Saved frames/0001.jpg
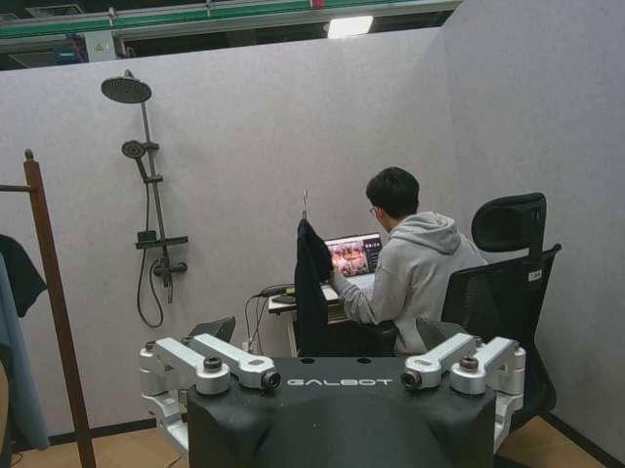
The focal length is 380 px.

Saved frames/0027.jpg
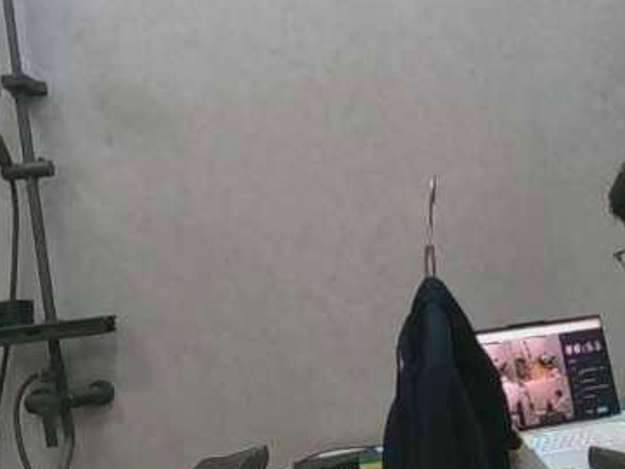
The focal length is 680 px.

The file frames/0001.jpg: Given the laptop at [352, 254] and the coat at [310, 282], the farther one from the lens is the laptop.
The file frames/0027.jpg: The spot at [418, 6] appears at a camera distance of 5.5 feet.
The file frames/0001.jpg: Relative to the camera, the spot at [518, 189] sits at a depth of 6.0 feet.
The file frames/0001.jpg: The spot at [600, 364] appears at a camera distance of 4.9 feet.
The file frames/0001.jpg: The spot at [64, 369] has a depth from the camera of 4.9 feet.
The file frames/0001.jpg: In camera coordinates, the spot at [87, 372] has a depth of 7.5 feet.
